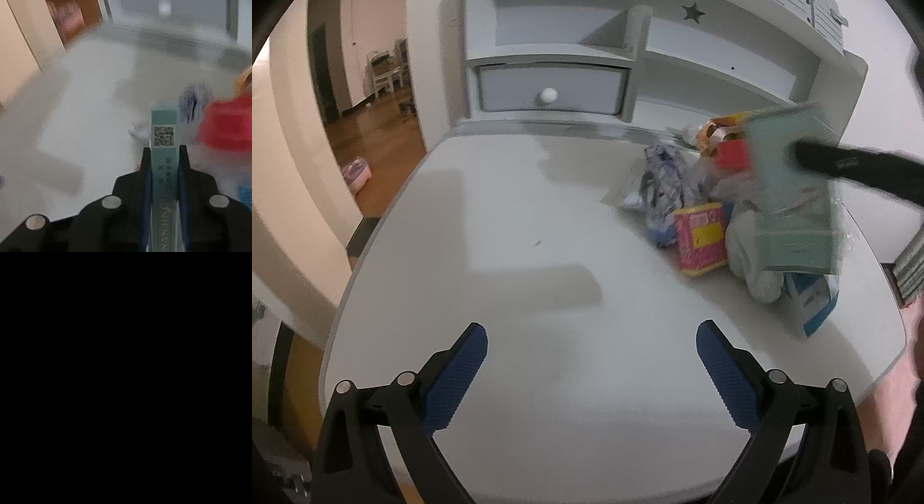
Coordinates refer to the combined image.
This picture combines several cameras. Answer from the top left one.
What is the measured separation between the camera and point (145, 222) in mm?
82

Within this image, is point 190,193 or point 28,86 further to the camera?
point 28,86

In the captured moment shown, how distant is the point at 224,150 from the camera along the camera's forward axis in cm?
14.4

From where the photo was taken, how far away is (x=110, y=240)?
0.071m

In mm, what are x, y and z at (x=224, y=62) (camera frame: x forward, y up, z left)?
(314, 87, -136)

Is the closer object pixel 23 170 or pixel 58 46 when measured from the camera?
pixel 23 170

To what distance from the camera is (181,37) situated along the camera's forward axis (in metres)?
0.369

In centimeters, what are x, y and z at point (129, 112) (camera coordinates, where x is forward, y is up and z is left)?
(30.3, 1.7, -0.5)

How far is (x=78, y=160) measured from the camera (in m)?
0.279

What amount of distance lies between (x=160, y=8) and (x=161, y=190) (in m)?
0.358

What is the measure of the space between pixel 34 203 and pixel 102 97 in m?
0.165

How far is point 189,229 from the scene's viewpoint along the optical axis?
0.072m

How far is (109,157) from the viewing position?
271 mm

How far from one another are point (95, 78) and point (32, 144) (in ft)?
0.437

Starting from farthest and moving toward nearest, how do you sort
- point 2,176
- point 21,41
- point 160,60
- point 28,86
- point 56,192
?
point 21,41 > point 28,86 > point 160,60 > point 2,176 > point 56,192

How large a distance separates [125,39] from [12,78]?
1142 millimetres

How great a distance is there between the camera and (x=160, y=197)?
0.111 m
